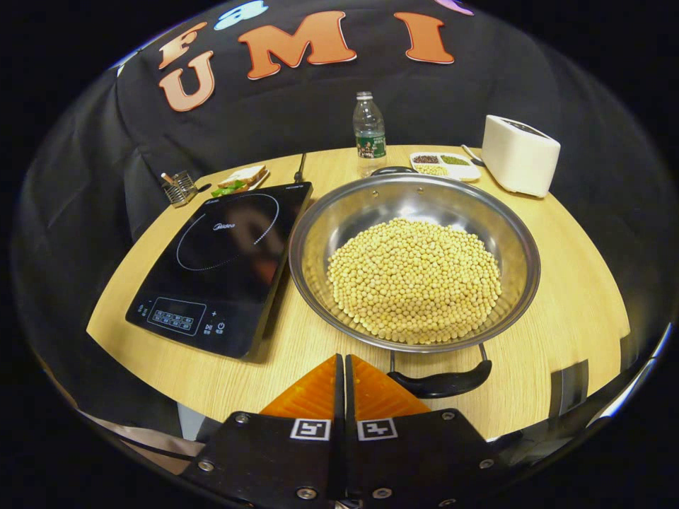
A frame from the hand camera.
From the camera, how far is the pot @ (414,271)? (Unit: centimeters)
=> 22.1cm
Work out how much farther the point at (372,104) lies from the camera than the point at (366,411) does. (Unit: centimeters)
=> 23.9cm
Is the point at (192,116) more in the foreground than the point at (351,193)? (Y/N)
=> N
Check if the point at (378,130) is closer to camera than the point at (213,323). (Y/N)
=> N
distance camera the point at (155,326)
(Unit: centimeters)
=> 17.3cm
